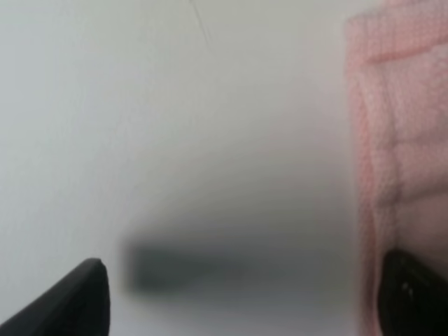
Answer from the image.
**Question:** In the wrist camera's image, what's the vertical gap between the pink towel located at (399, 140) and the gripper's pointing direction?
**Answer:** Looking through the wrist camera, the vertical separation between the gripper's forward line and the pink towel located at (399, 140) is 0.040 m up.

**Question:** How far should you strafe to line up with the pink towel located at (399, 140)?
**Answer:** With respect to the gripper tips, the lateral displacement of the pink towel located at (399, 140) is 0.041 m to the right.

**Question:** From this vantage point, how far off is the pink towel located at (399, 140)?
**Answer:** In camera coordinates, the pink towel located at (399, 140) has a depth of 0.110 m.

